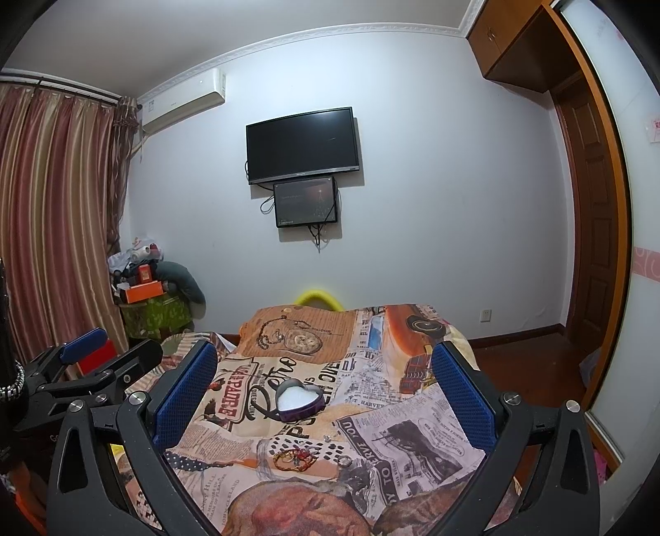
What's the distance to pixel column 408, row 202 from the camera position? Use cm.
149.0cm
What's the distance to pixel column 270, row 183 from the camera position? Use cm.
159.7cm
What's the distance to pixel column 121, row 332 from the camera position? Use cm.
146.7cm
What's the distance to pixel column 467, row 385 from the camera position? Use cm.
7.7cm
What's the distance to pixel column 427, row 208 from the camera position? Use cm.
147.6cm
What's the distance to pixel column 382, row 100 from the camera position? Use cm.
138.5cm
